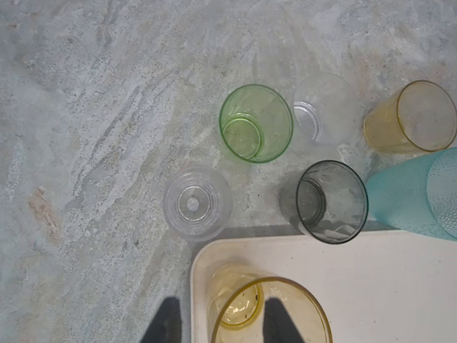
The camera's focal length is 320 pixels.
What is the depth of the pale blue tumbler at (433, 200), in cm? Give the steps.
Real size ~ 7.2 cm
Edge pixels: (429, 235), (440, 151)
Size in pixels = sqrt((440 - 429)**2 + (235 - 151)**2) = 85 px
Depth = focal length * real size / size in pixels = 320 * 7.2 / 85 = 27.1 cm
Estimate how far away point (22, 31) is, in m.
0.365
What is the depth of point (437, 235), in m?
0.293
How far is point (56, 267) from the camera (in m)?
0.322
